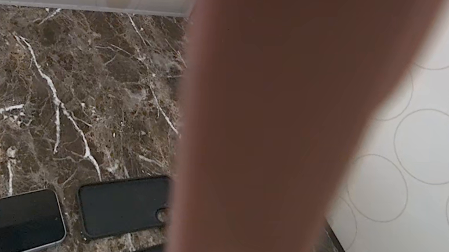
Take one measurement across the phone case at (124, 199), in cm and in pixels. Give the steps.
True size ≈ 6.9 cm
Opposite edges: (122, 180), (130, 232)
Apparent size = √((130 - 122)² + (232 - 180)²) = 53 px
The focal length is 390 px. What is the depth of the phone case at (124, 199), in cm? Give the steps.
Depth = focal length · true size / apparent size = 390 · 6.9 / 53 = 50.8 cm
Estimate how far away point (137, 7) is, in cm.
91.6
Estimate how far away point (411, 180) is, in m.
0.599
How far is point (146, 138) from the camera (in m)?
0.636
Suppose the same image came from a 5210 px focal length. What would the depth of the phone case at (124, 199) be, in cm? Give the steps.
Depth = focal length · true size / apparent size = 5210 · 6.9 / 53 = 678.3 cm
